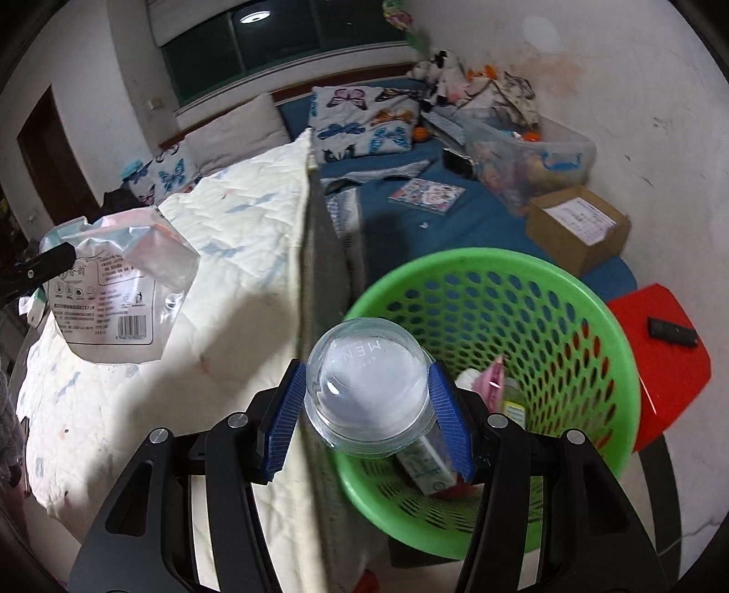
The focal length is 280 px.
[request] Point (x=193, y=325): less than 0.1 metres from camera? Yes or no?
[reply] no
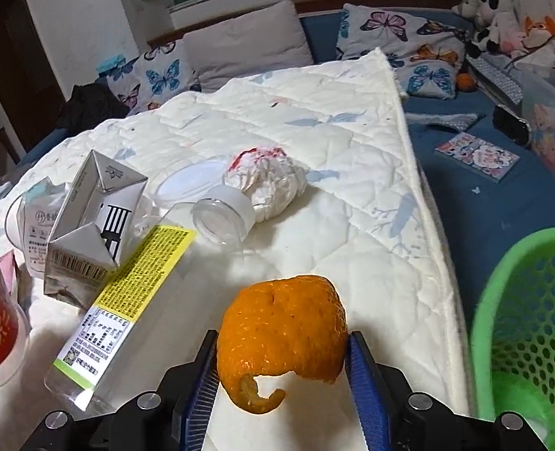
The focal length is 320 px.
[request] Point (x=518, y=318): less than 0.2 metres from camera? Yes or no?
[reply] no
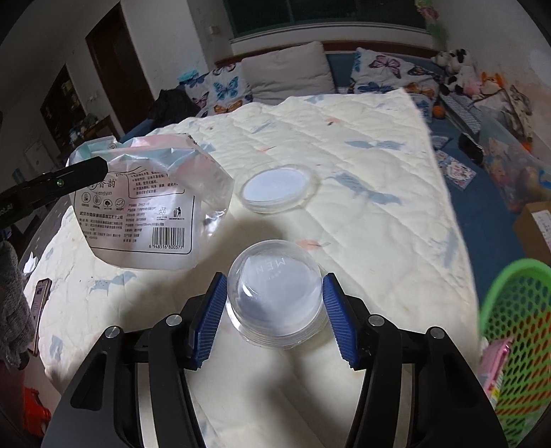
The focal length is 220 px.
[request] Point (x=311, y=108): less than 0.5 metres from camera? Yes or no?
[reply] yes
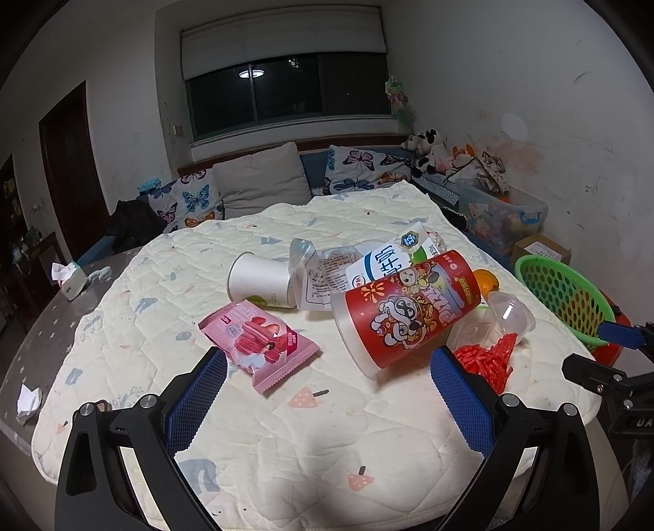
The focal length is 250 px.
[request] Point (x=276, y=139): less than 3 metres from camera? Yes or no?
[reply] yes
